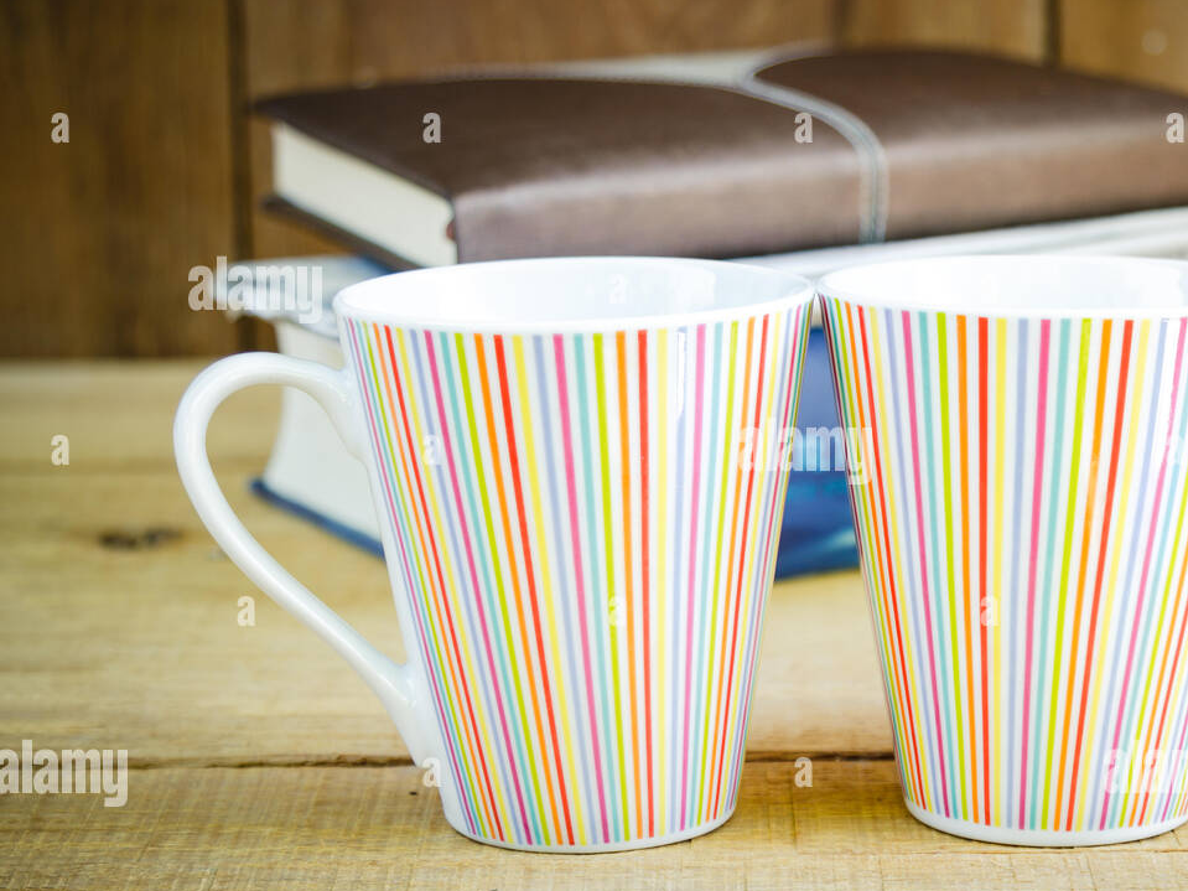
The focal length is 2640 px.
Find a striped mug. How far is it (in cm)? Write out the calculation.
Location: (556, 529)
Endpoints: (517, 264), (605, 849)
Apparent span = sqrt((605 - 517)^2 + (849 - 264)^2) = 592 px
True span: about 10.3 cm
Depth = focal length * true span / apparent span = 2640 * 10.3 / 592 = 45.9 cm
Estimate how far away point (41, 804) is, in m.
0.487
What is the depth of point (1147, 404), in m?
0.447
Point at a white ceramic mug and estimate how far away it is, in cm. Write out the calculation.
Location: (1080, 522)
Endpoints: (1028, 840), (1125, 260)
Apparent span = sqrt((1125 - 1028)^2 + (840 - 260)^2) = 588 px
True span: about 10.3 cm
Depth = focal length * true span / apparent span = 2640 * 10.3 / 588 = 46.2 cm
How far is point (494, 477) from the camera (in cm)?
44.9
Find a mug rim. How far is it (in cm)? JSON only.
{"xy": [1063, 312], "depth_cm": 44.4}
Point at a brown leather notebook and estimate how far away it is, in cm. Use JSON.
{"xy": [740, 154], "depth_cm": 61.6}
